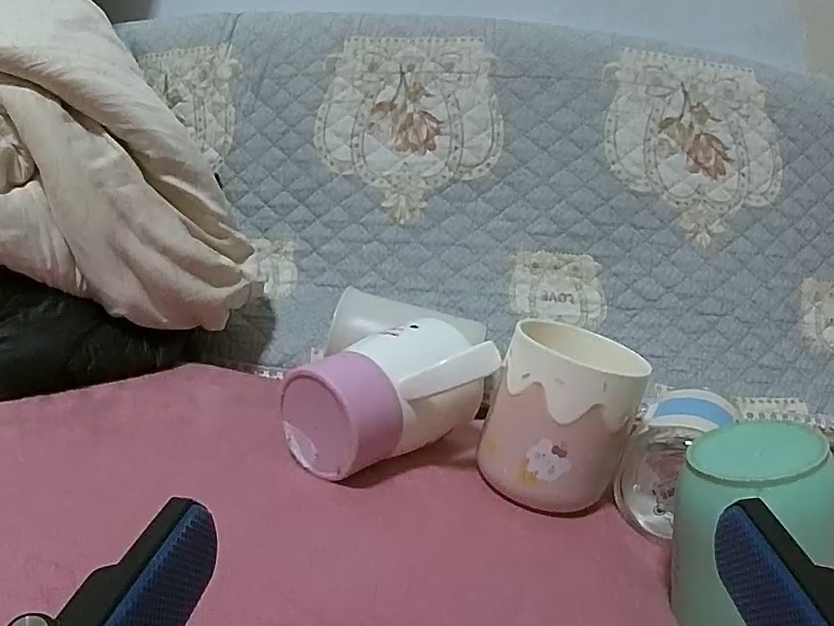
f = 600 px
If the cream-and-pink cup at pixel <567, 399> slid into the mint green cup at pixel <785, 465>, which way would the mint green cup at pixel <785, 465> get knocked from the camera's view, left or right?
right

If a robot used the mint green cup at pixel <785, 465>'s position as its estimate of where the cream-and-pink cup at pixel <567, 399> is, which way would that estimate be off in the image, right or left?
right

